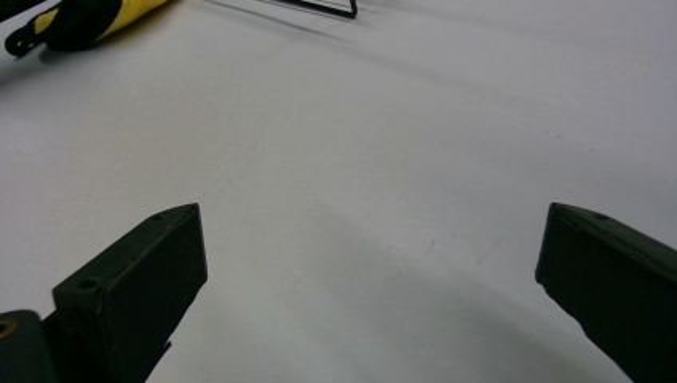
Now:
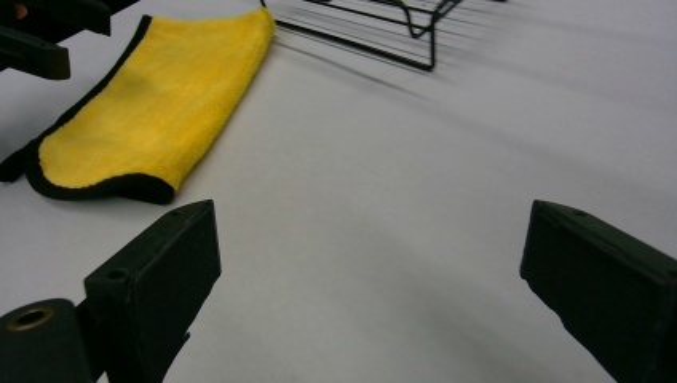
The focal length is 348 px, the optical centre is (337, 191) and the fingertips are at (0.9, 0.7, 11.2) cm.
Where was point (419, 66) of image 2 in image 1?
[339, 13]
